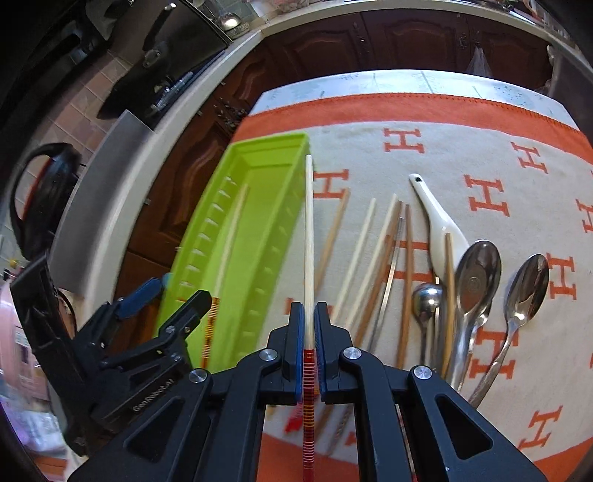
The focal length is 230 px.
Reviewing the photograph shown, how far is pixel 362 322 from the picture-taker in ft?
0.593

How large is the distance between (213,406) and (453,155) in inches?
11.44

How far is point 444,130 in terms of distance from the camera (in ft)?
0.696

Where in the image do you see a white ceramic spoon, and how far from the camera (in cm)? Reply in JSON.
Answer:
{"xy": [437, 218], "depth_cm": 17.1}

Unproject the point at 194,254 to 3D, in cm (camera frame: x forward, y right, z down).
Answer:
(24.8, -13.4, 0.0)

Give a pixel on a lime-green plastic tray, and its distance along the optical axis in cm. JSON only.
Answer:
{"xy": [266, 149], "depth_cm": 26.2}

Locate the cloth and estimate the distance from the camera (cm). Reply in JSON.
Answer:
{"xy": [445, 155], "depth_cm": 20.2}

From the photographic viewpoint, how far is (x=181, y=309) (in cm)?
14.6

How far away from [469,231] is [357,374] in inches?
6.93

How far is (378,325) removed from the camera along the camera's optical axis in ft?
0.575

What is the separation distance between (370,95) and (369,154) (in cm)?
13.8

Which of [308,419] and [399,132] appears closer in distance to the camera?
[308,419]

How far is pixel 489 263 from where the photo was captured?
133mm

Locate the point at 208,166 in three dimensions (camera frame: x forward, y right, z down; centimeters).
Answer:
(46.9, -23.1, -20.4)

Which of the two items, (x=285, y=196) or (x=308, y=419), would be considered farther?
(x=285, y=196)

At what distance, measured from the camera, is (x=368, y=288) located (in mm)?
191

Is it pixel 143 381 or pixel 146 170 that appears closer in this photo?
pixel 143 381

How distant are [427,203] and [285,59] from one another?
2.773 feet

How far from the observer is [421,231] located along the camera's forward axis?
0.189m

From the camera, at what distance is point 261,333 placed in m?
0.213
